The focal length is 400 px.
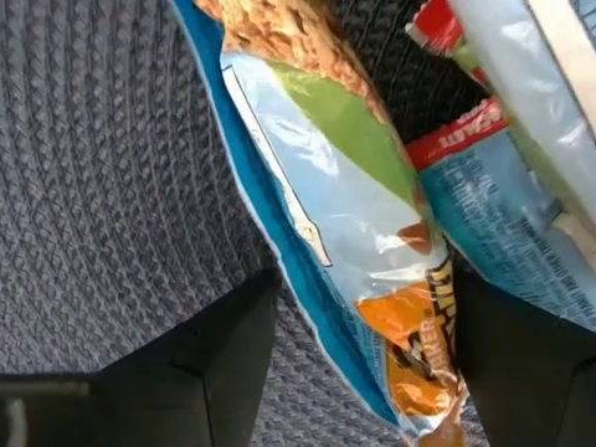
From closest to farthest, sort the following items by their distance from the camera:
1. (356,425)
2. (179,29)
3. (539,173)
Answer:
(539,173) < (179,29) < (356,425)

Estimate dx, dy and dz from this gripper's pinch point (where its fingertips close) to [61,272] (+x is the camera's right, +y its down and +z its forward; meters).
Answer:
(-0.082, -0.005, 0.004)

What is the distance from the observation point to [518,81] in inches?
2.73

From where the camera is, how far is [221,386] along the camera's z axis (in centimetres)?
6.6

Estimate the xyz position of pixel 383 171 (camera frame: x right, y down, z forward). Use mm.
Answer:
(17, -10, 77)

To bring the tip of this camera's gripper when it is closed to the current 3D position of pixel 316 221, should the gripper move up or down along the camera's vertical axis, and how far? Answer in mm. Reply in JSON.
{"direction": "up", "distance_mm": 18}

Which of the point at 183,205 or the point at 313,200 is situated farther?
the point at 183,205

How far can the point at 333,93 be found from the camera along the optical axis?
0.247ft

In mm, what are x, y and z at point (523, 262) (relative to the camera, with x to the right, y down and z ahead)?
(48, 8, 82)

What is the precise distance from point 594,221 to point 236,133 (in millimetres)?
74

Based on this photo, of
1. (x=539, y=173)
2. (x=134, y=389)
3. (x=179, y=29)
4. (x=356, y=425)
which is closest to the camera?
(x=134, y=389)

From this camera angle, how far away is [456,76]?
0.093 meters

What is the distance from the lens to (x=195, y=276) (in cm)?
11.1

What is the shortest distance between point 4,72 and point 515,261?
12.5 cm

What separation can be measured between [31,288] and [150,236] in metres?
0.036

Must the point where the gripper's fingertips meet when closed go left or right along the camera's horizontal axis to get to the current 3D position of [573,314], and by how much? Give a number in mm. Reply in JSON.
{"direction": "right", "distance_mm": 39}

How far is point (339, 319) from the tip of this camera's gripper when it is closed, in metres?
0.019

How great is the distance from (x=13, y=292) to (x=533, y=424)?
127 millimetres

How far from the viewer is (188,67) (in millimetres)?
98

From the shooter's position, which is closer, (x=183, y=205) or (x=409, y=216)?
(x=409, y=216)

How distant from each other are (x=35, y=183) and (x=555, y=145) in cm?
11.9

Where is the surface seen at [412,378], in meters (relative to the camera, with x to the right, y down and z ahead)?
(0.025, 0.033, 0.085)

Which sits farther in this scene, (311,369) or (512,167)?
(311,369)

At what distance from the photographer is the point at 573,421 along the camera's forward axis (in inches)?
2.26

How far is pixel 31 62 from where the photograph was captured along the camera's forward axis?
3.92 inches

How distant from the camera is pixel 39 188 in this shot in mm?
107

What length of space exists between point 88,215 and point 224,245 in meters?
0.035
